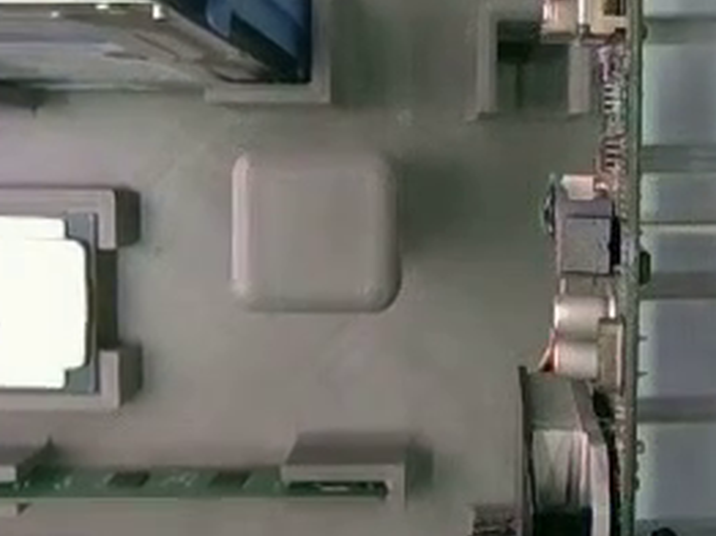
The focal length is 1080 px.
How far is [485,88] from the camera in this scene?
283 millimetres

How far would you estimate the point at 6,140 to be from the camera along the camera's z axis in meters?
0.339

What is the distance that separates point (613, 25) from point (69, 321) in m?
0.225

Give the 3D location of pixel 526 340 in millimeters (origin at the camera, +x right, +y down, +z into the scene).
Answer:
(52, 22, 330)

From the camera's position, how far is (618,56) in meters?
0.146

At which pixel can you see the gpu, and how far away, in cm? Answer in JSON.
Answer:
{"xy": [594, 263], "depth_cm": 14.9}

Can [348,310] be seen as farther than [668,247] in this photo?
No

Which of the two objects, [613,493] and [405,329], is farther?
[405,329]

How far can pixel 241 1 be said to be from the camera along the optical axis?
0.225 m

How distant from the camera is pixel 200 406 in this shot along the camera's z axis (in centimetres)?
34.1

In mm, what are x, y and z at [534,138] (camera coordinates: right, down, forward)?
(54, -40, 324)

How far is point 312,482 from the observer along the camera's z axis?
1.047 feet

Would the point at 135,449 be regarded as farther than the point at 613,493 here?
Yes

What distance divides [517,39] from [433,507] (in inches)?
5.73

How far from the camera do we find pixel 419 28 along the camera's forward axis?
324 mm

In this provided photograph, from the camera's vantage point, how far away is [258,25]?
0.243m

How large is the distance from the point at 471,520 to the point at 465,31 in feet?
0.487

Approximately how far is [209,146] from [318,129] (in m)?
0.033
